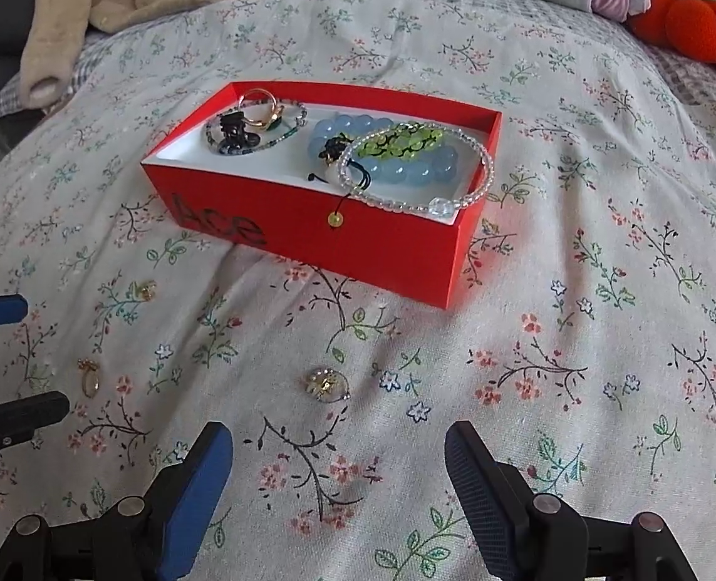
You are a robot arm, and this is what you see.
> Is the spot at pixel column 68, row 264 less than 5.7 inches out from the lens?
No.
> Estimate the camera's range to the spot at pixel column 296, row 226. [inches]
7.0 inches.
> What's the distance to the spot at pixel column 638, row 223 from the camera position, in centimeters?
20.3 centimeters.
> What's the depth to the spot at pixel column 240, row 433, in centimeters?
14.9 centimeters.
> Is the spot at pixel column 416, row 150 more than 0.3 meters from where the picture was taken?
No.
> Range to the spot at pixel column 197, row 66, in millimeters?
429 millimeters.
